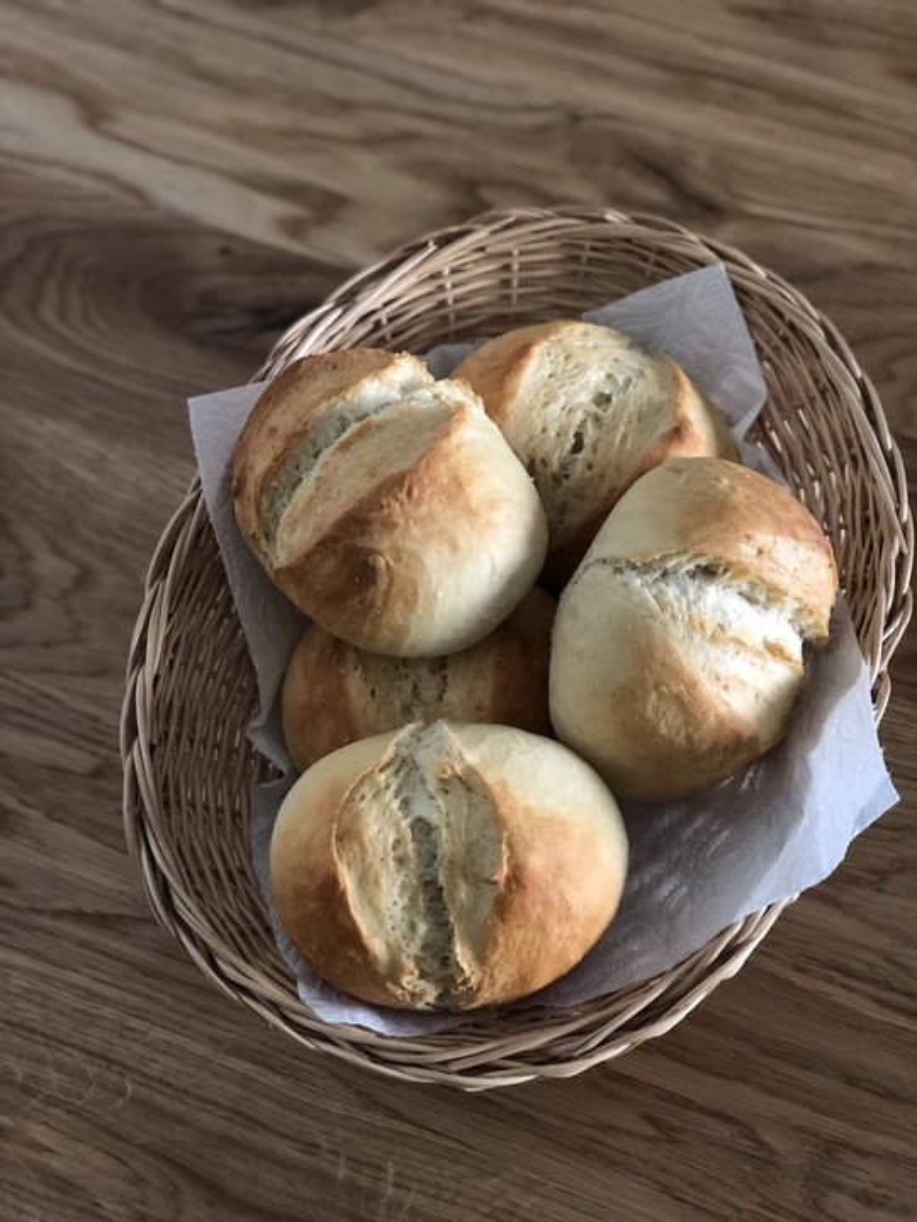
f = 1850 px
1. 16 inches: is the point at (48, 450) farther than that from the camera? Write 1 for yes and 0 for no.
1
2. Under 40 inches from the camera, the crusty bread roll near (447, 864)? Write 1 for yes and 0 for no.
1
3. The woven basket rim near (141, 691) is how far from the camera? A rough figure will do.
The woven basket rim near (141, 691) has a depth from the camera of 21 inches.
